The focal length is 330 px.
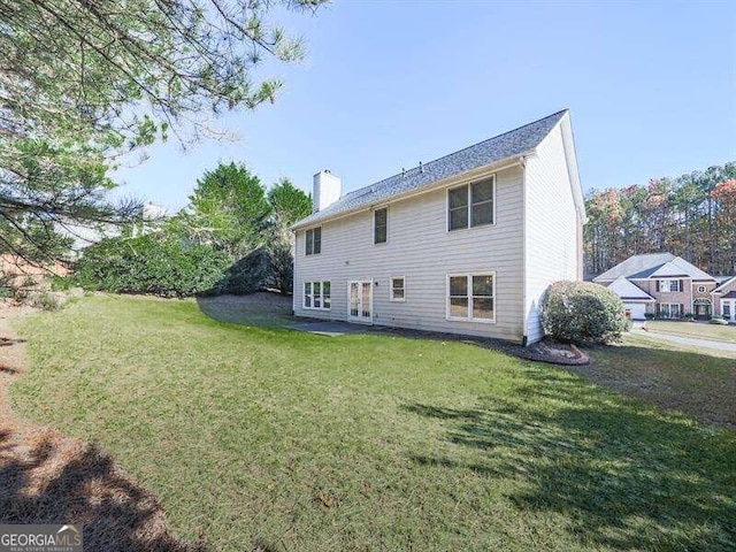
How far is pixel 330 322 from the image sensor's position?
14492 millimetres

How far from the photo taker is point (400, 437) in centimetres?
372

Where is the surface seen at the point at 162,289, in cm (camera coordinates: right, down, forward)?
(-1058, 68, 1691)

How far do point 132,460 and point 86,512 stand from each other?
72cm

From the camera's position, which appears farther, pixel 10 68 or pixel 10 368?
pixel 10 368

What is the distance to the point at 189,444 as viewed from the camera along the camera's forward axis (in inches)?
136

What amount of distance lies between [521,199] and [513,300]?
9.40 ft

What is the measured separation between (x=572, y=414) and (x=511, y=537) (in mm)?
2997

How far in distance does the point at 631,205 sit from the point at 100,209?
62.3 metres

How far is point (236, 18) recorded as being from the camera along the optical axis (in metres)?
3.00

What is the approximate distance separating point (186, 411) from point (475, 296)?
27.1 feet

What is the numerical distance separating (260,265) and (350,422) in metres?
18.3

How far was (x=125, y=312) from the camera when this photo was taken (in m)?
10.7

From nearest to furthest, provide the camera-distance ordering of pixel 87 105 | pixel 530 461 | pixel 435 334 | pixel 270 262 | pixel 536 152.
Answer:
pixel 530 461 < pixel 87 105 < pixel 536 152 < pixel 435 334 < pixel 270 262

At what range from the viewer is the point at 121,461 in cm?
313

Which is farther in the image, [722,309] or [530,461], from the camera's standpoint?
[722,309]

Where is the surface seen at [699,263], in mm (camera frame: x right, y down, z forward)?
(44263, -1611, 43781)

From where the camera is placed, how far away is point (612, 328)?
9422 mm

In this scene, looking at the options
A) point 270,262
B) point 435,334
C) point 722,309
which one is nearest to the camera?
point 435,334

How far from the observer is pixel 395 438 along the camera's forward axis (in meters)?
3.70

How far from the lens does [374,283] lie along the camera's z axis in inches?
523

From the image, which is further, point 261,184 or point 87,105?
point 261,184

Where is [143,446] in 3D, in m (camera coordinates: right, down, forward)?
(-2.33, 1.77, 3.40)
